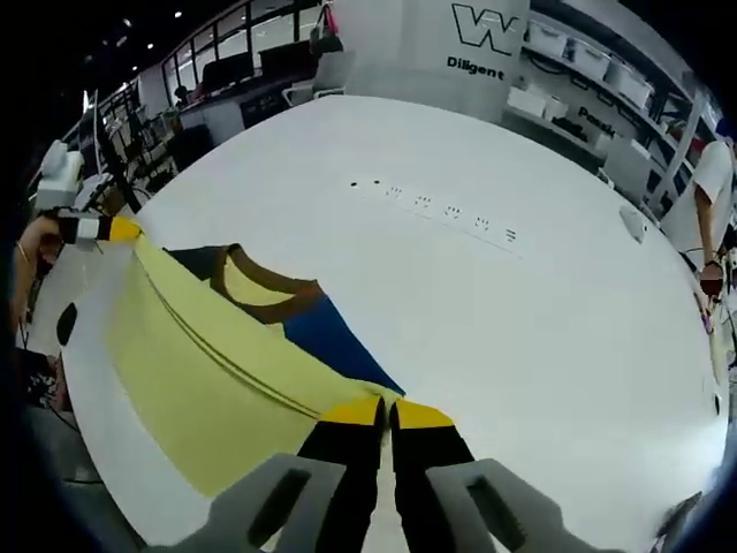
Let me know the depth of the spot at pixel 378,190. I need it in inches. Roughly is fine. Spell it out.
thirteen inches
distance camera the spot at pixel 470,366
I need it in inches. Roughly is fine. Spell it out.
seven inches
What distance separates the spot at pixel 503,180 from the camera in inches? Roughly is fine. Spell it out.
fifteen inches
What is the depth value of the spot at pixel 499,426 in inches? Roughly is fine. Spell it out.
six inches
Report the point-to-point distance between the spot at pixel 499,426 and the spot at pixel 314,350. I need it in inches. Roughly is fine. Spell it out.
seven inches
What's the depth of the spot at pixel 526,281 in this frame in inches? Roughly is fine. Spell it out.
ten inches
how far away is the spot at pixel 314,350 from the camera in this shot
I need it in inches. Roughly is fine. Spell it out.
seven inches
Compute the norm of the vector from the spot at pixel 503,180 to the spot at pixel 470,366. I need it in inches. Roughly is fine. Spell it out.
fourteen inches
